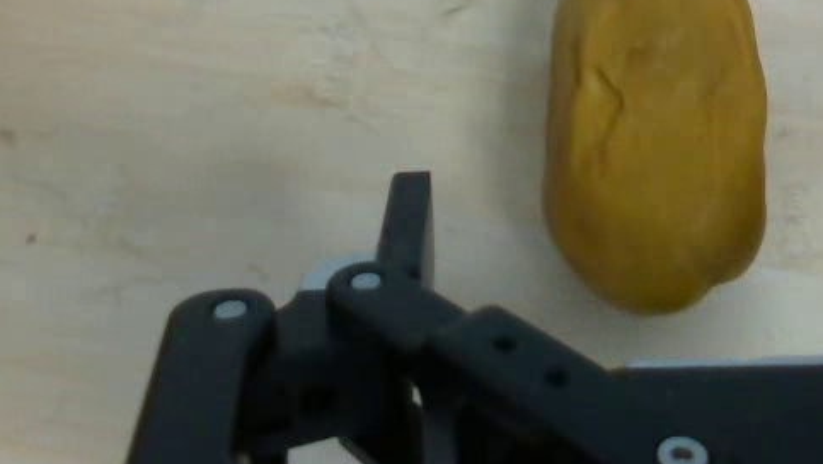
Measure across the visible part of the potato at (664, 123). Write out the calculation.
True span ≈ 5.2 cm
Endpoints: (548, 122), (766, 125)
Span in the image = √((766 − 548)² + (125 − 122)²) = 218 px
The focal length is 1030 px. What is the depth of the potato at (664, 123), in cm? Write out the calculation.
Distance = focal length × true span / span in the image = 1030 × 5.2 / 218 = 24.6 cm
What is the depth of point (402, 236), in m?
0.16
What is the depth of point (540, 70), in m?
0.29
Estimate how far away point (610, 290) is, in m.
0.24
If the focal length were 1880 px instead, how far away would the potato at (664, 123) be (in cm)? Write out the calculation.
Distance = focal length × true span / span in the image = 1880 × 5.2 / 218 = 44.8 cm
